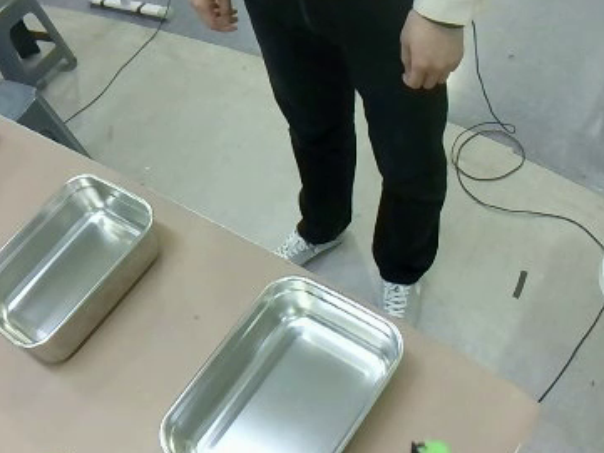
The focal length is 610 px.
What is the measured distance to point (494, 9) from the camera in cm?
233.0

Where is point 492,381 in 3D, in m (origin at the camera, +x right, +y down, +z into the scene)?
(0.166, 0.128, 0.488)

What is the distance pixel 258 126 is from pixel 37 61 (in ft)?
3.366

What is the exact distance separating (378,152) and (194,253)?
25.73 inches

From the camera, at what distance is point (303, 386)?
503 millimetres

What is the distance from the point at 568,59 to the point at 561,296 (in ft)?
3.492

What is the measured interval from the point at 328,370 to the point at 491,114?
1.652m

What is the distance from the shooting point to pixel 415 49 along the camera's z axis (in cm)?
80.7

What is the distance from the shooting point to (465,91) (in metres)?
2.030

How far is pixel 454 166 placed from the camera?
1.823 metres

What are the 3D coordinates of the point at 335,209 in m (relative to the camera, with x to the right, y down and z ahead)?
(0.085, -0.043, 1.527)

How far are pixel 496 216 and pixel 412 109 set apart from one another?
0.769m

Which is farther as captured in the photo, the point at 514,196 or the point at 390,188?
the point at 514,196

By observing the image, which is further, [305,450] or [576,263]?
[576,263]

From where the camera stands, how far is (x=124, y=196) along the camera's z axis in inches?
23.01

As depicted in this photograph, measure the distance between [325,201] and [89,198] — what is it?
92.3 cm

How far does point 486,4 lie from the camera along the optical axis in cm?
235.6

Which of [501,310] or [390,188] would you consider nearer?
[390,188]

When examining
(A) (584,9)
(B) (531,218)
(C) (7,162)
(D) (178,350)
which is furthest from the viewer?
(A) (584,9)

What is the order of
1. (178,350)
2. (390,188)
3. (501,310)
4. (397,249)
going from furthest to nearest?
(501,310), (397,249), (390,188), (178,350)

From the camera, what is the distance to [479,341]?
147.0 cm

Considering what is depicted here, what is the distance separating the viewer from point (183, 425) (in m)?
0.453

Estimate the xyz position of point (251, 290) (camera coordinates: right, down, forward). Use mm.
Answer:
(-47, 60, 564)
